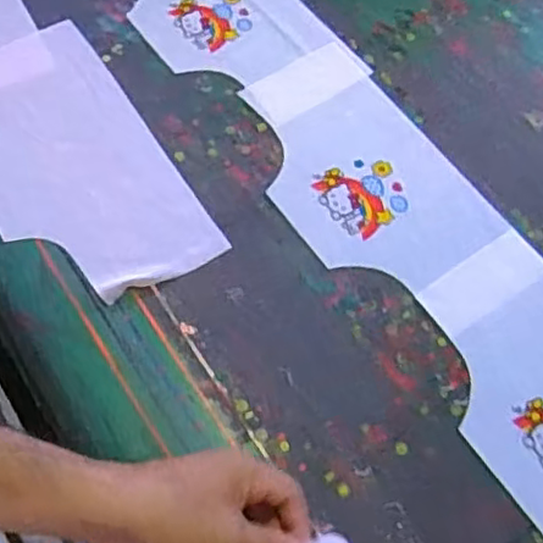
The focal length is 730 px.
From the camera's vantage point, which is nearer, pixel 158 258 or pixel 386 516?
pixel 386 516

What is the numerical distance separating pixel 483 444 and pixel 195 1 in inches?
21.27

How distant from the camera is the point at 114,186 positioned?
685 millimetres

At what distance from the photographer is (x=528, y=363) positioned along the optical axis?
0.61m

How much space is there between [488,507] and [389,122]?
36.9cm

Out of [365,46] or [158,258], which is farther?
[365,46]

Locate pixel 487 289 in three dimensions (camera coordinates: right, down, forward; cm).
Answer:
(18.9, 1.6, 63.7)

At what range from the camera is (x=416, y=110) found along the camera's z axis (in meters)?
0.73

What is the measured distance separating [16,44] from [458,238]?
487 millimetres

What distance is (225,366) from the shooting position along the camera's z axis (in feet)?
2.00

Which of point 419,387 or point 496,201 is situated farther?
point 496,201

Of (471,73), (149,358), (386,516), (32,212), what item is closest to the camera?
(386,516)

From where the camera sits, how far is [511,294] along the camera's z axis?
2.082 feet

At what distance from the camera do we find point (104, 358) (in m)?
0.60

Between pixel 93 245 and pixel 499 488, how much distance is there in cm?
39.6

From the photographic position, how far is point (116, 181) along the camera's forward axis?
688 millimetres

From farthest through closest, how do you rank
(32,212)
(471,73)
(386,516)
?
(471,73)
(32,212)
(386,516)

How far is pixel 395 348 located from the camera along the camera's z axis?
613 mm

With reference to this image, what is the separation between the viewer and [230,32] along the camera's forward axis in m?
0.78

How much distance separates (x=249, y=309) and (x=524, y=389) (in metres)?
0.24

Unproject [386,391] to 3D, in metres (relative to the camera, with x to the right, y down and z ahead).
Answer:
(0.094, 0.098, 0.596)

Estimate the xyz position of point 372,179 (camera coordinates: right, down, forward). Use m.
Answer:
(0.095, -0.086, 0.690)

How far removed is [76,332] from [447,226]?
0.34 meters
